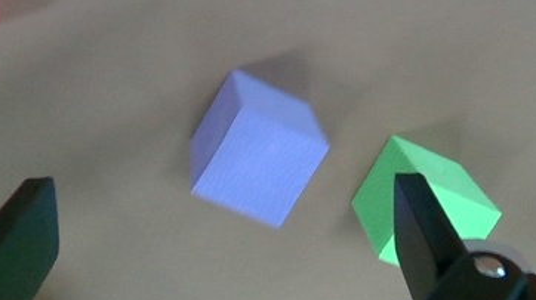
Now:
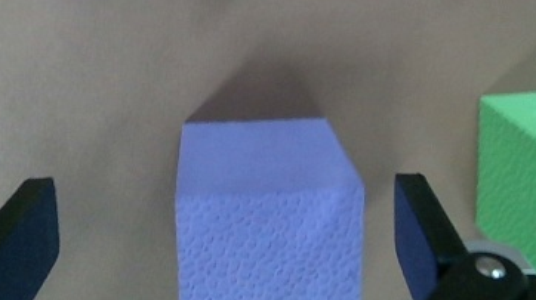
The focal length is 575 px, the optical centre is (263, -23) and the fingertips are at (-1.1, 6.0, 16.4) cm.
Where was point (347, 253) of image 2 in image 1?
[304, 173]
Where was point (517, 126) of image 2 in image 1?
[407, 158]
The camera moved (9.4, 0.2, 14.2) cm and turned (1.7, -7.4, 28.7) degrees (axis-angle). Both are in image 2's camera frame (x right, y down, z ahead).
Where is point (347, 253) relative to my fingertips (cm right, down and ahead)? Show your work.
In image 1: (304, 173)
Lens distortion: small
Corrected for the turn = (304, 173) rotated by (-1.7, 7.4, -28.7) degrees = (475, 133)
Disparity in x = 475 - 347 = 128 px
Pixels from centre = 475 - 263 = 212 px
Depth = (focal length * move right - pixels from centre * move ahead) / disparity = (575 * 9.4 - 212 * 14.2) / 128 = (5405 - 3010.4) / 128 = 2394.6 / 128 = 18.7 cm
Right of the camera = (x - centre x) * depth / focal length = (347 - 263) * 18.7 / 575 = 2.7 cm
Down from the camera = (y - centre y) * depth / focal length = (253 - (-23)) * 18.7 / 575 = 9.0 cm
Offset = (right, down, depth) - fingertips = (2.7, 9.0, 18.7) - (-1.1, 6.0, 16.4) = (3.8, 3.0, 2.3) cm
Between the fingers? no
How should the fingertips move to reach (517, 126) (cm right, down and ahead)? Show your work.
In image 1: (407, 158)
Lens distortion: small
Corrected for the turn = (407, 158) rotated by (-1.7, 7.4, -28.7) degrees = (567, 70)
Disparity in y = 70 - 126 = -56 px
Pixels from centre = 70 - (-23) = 93 px
Depth = (focal length * move down - pixels from centre * move ahead) / disparity = (575 * 0.2 - 93 * 14.2) / (-56) = (115 - 1320.6) / (-56) = -1205.6 / (-56) = 21.5 cm
Right of the camera = (x - centre x) * depth / focal length = (517 - 263) * 21.5 / 575 = 9.5 cm
Down from the camera = (y - centre y) * depth / focal length = (126 - (-23)) * 21.5 / 575 = 5.6 cm
Offset = (right, down, depth) - fingertips = (9.5, 5.6, 21.5) - (-1.1, 6.0, 16.4) = (10.6, -0.4, 5.1) cm
Between the fingers? no
